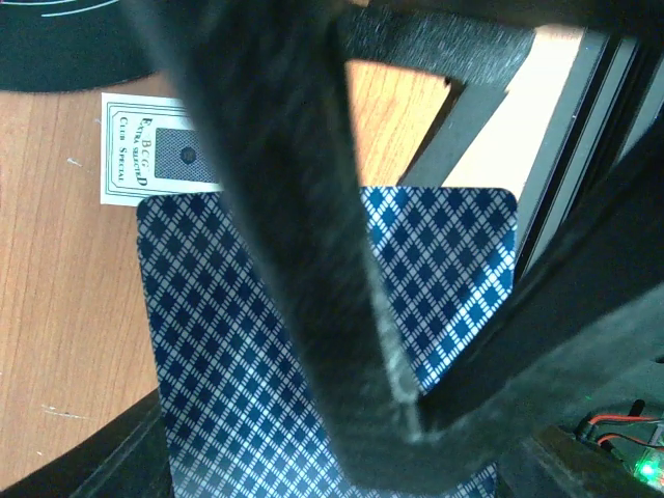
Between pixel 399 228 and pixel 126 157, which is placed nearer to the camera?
pixel 399 228

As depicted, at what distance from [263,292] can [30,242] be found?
0.281 metres

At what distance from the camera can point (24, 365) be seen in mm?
286

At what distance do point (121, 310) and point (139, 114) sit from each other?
0.129 m

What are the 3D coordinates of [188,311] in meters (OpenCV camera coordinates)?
(-0.023, 0.010, 0.067)

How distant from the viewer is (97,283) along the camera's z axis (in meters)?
0.271

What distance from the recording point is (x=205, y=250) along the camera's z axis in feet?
0.215

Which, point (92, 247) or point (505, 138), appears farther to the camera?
point (92, 247)

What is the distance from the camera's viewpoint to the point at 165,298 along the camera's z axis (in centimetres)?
6.7

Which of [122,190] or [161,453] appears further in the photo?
[122,190]

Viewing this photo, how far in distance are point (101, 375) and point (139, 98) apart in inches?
7.39

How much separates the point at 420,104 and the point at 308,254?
8.76 inches

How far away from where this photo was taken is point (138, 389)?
0.916 ft

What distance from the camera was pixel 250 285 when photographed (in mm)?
66

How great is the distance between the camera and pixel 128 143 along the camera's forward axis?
0.236m

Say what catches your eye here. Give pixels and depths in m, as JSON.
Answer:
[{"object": "deck", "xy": [228, 342], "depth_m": 0.068}]

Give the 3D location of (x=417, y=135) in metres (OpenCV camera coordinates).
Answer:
(0.053, -0.068, 0.238)

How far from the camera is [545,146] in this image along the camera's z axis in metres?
0.245
